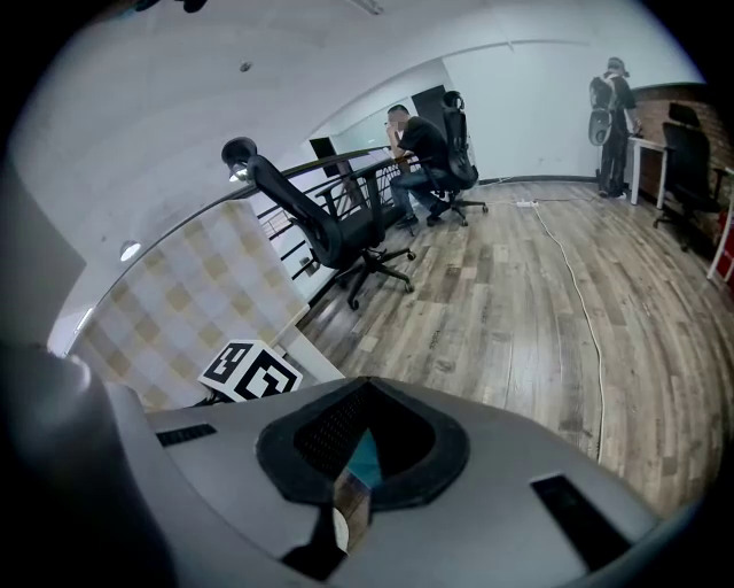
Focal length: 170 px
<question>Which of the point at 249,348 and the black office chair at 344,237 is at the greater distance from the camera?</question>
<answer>The black office chair at 344,237.</answer>
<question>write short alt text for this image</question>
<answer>Fisheye view of a room where one person sits by a railing and another stands at a desk.</answer>
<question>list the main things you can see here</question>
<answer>office chairs, two people, checked cloth, marker cube, white cable, desk, railing</answer>
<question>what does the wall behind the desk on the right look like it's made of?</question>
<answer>brick</answer>
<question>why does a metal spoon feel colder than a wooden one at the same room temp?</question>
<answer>Metal conducts heat away from your hand faster than wood does.</answer>
